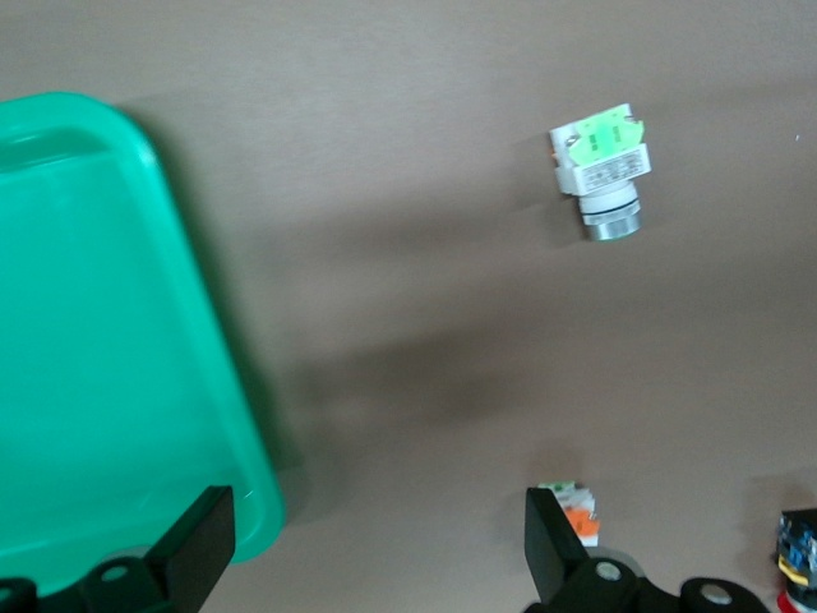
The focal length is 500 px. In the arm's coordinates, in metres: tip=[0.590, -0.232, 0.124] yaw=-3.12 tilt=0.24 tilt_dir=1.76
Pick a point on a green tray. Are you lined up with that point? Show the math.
Green tray: at (125, 418)
Going straight down, the gripper lands at: (384, 347)
Error right in the image ≈ -0.156 m
Error up in the image ≈ -0.040 m
Image right, in the arm's axes = (cos(yaw), sin(yaw)) = (cos(-3.12), sin(-3.12)) = (-1.000, -0.022)
Image up, in the arm's axes = (-sin(yaw), cos(yaw)) = (0.022, -1.000)
Move = error right × image right + error up × image up = -0.156 × (-1.000, -0.022) + (-0.040) × (0.022, -1.000) = (0.155, 0.043) m
Goal = tip + move = (0.590, -0.232) + (0.155, 0.043) = (0.745, -0.189) m
Length of the move = √(0.155² + 0.043²) = 0.161 m
Lined up (within 0.02 m)? 0.161 ≥ 0.02, so no
